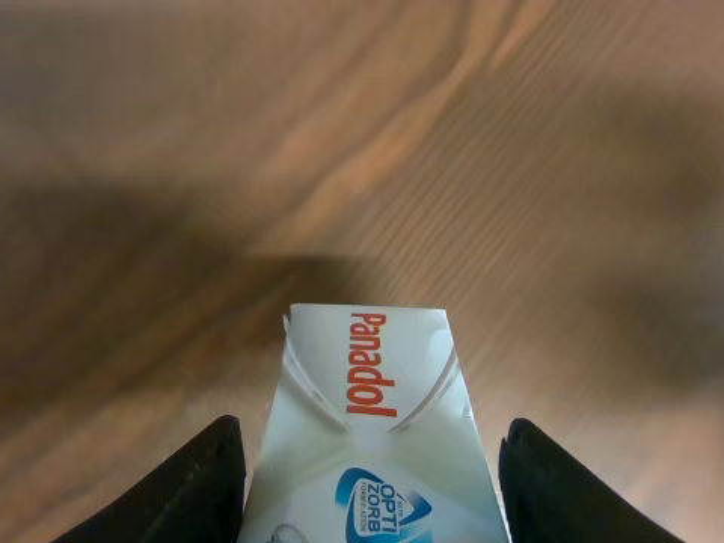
**Question:** In three-dimensional space, how far apart are the spot at pixel 260,38 and the Panadol box at 374,376? No need to be exact.
**Answer:** 155 millimeters.

**Question:** Which object has the greater depth, the spot at pixel 157,472 or the Panadol box at 374,376?
**Answer:** The Panadol box at 374,376.

**Question:** Tell me how far into the scene the spot at pixel 480,356 sits, measured from the camera. No need to be exact.
**Answer:** 193 millimeters.

**Question:** What's the depth of the spot at pixel 540,412 in this frame? No need to be exact.
**Answer:** 193 millimeters.

**Question:** Compute the norm of the vector from the spot at pixel 186,104 to the spot at pixel 157,472. No need to be exact.
**Answer:** 161 millimeters.

**Question:** The spot at pixel 644,124 vs the spot at pixel 186,104: is the first one nearer the camera?
**Answer:** Nope.

**Question:** What's the distance to the spot at pixel 260,38 from the camera position? No need to be exact.
**Answer:** 204 millimeters.

